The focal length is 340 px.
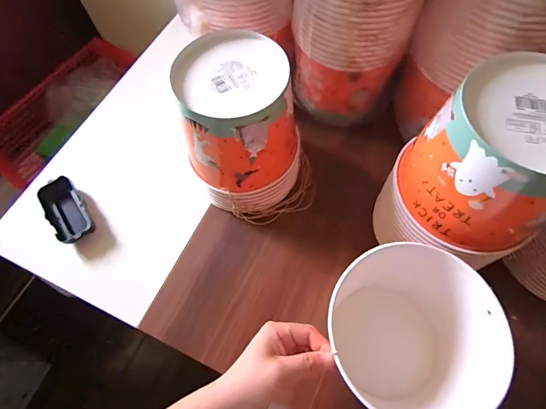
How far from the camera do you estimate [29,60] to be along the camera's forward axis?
0.992m

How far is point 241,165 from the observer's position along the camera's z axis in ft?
1.350

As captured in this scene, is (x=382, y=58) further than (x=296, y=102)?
No

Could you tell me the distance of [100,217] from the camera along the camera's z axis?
20.45 inches

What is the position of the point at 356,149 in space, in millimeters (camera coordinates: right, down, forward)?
(138, -92, 564)

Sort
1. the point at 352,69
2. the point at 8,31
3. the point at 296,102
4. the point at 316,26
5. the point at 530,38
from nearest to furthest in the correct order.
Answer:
the point at 530,38
the point at 316,26
the point at 352,69
the point at 296,102
the point at 8,31

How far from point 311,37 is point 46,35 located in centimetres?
96.1

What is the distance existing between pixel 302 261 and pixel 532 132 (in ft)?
0.997

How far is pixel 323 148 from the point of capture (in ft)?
1.860

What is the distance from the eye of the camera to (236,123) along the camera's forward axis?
1.181 ft

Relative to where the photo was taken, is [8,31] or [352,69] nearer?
[352,69]

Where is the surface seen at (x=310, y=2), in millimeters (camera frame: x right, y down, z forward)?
(44, -238, 402)

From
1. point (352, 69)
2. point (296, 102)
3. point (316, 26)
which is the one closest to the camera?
point (316, 26)

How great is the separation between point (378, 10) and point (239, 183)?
258mm

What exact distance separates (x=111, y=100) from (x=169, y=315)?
16.49 inches

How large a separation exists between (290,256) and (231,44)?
0.289 metres

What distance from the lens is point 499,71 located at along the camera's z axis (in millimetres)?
305

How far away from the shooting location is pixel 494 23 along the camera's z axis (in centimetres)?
35.9

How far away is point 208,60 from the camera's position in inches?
15.72

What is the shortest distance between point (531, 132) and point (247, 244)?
0.351 m

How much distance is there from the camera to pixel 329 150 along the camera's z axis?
1.850 ft

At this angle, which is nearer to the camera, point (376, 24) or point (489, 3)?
point (489, 3)

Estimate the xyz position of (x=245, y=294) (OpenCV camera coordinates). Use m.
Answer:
(-0.037, 0.123, 0.467)
